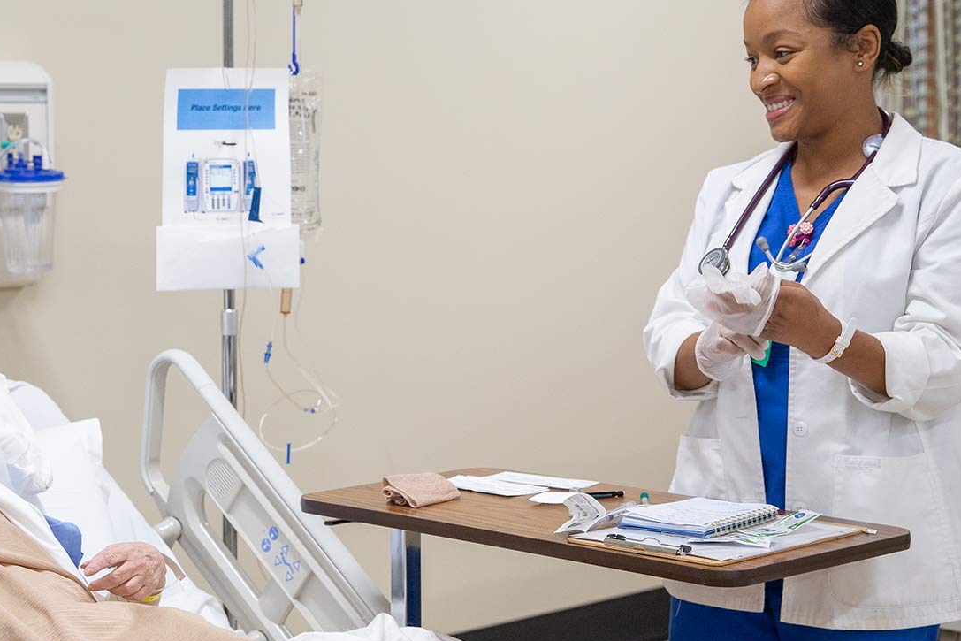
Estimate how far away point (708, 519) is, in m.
1.869
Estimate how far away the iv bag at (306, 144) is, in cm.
288.1
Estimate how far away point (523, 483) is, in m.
2.248
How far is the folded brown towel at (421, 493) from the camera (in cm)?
213.9
